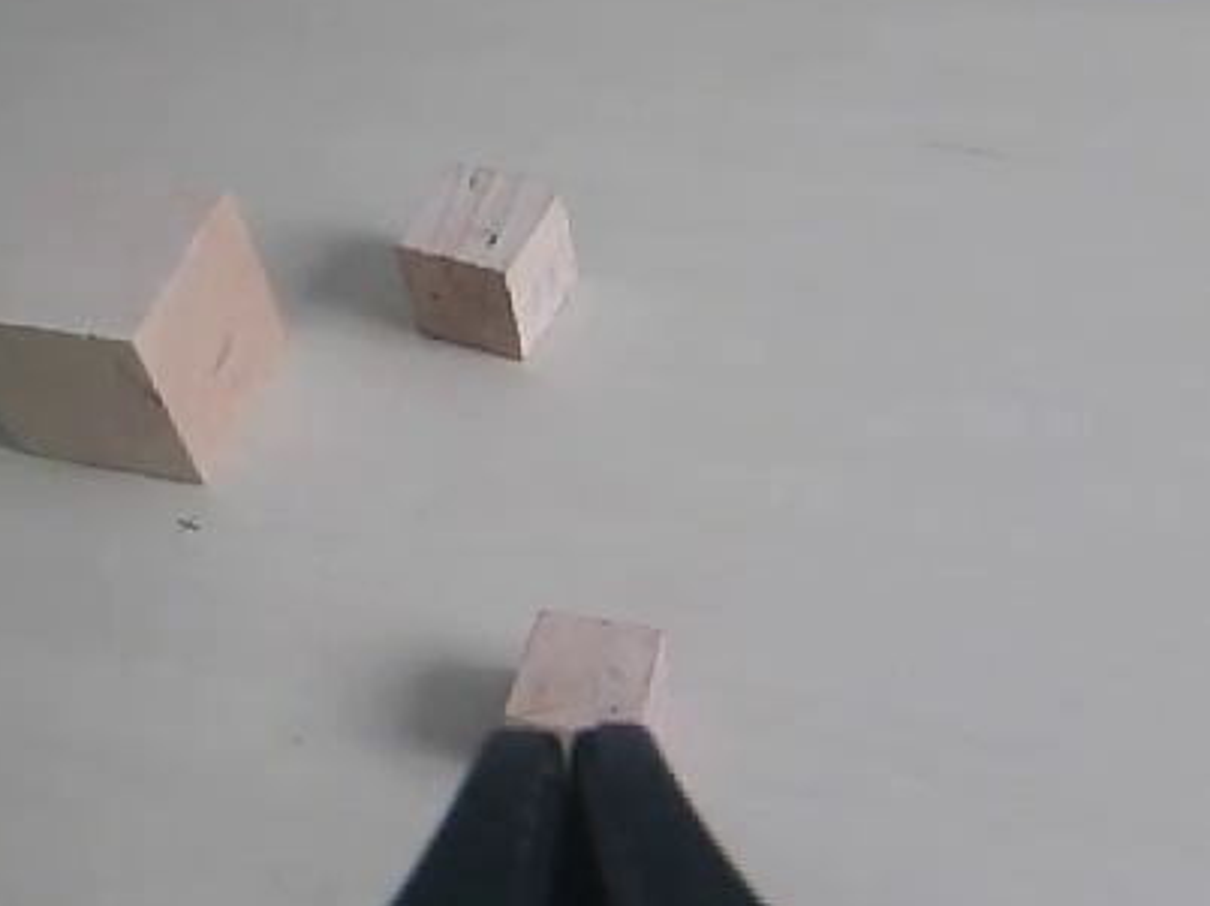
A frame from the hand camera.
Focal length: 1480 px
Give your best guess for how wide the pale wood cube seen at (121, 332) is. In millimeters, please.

111 mm.

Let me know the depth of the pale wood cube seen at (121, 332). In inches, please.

19.6 in.

